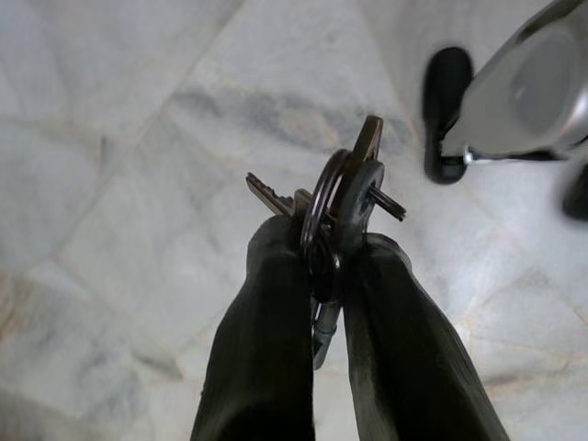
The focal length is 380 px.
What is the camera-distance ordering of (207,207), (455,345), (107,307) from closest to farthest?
1. (455,345)
2. (207,207)
3. (107,307)

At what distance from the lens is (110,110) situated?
25.50 inches

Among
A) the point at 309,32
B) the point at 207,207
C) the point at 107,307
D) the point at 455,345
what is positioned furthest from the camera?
the point at 107,307

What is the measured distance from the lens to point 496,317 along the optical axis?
0.646m

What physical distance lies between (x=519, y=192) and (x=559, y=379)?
354 millimetres

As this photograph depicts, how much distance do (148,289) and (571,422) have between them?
0.821 metres

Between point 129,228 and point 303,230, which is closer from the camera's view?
point 303,230

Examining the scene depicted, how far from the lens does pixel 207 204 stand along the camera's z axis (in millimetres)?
666

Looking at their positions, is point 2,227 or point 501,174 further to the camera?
point 2,227

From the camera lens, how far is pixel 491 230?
1.994ft

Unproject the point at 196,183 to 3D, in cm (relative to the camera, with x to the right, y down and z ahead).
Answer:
(-17.7, -6.6, 65.8)

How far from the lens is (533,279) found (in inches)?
24.41

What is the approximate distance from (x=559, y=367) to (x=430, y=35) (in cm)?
60.2

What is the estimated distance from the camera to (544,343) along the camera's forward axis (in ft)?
2.120

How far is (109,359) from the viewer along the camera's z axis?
81.8 cm

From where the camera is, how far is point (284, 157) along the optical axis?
24.55 inches

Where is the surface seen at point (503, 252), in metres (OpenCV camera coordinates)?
(0.343, 0.052, 0.615)

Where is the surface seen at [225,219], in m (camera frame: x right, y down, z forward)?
(-0.127, -0.003, 0.669)

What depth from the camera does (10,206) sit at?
78.3 cm

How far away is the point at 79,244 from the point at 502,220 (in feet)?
2.613

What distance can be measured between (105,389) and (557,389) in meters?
0.919

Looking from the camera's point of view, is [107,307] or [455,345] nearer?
[455,345]

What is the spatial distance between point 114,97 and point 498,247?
0.696 metres
